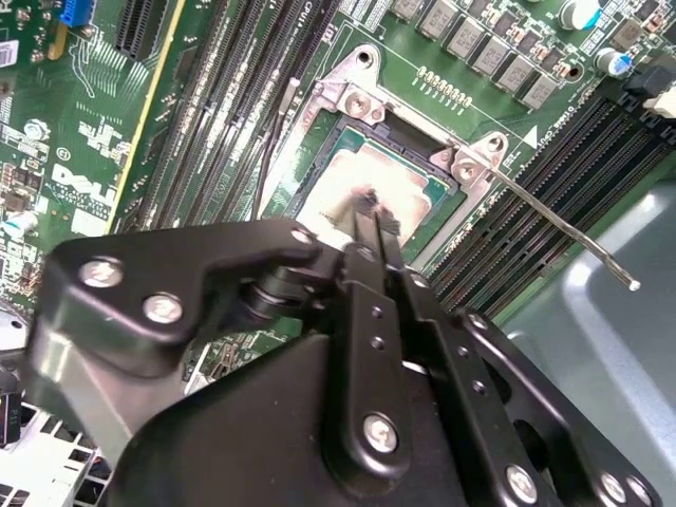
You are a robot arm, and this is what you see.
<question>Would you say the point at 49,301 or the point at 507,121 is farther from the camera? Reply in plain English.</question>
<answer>Probably the point at 507,121.</answer>
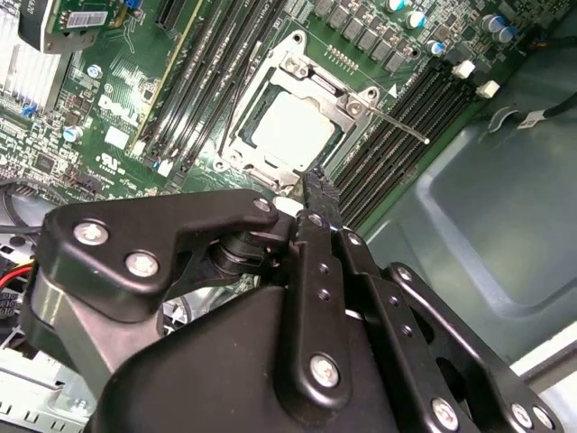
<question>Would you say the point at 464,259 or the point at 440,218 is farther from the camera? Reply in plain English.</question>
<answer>Probably the point at 440,218.</answer>
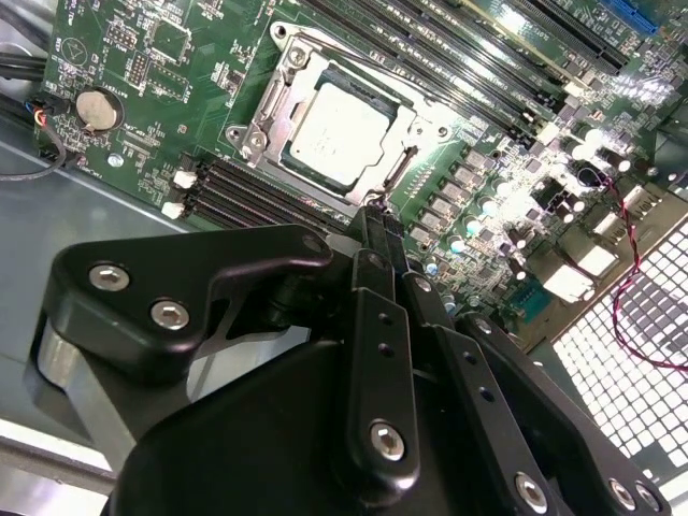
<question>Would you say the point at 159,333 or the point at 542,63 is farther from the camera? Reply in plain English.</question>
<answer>Probably the point at 542,63.</answer>
